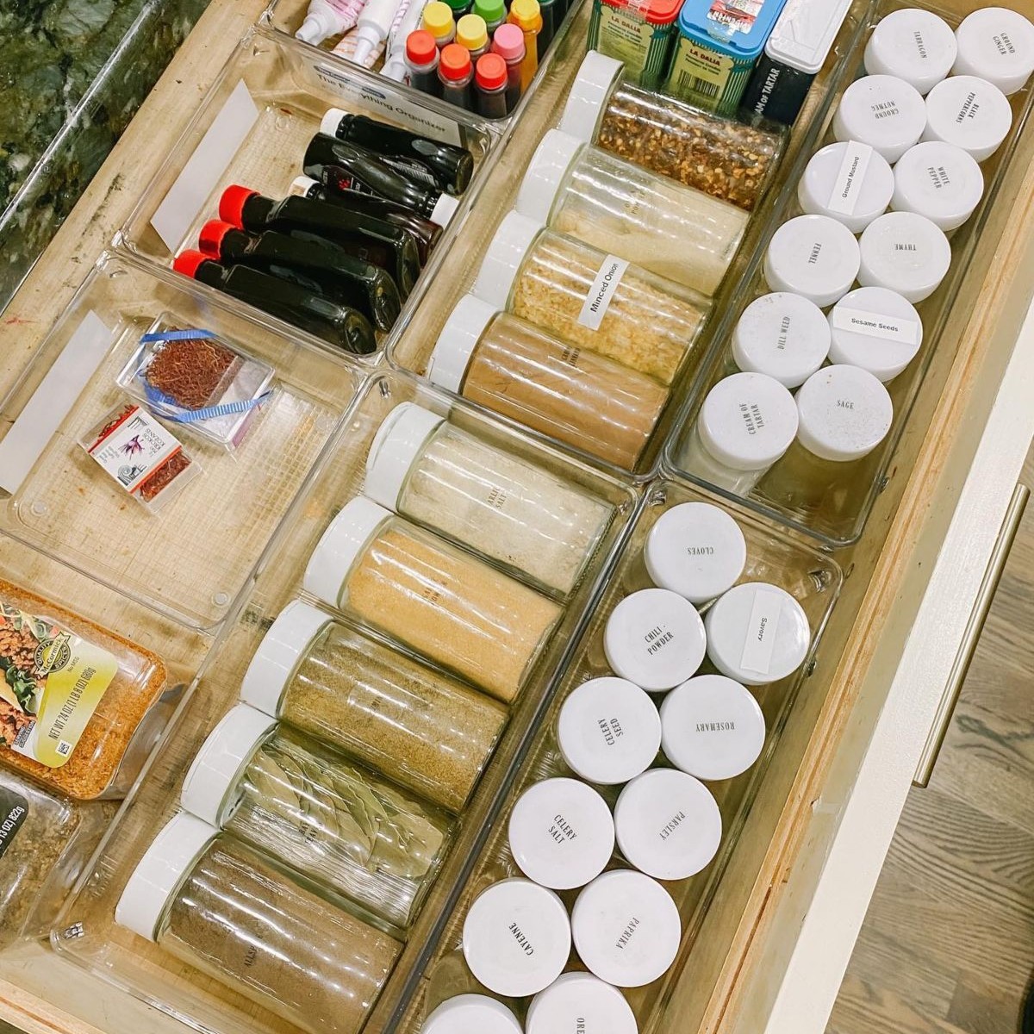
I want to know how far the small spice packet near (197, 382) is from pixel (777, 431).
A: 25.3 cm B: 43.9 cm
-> A
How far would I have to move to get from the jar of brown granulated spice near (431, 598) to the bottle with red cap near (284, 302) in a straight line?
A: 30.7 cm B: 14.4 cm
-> B
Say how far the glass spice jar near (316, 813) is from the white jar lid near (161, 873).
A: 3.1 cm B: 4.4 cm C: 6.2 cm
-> C
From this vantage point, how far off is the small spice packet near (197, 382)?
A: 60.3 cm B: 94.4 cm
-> A
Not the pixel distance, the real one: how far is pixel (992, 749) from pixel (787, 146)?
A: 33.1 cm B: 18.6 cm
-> A
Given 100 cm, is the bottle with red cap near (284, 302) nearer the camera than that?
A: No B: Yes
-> B
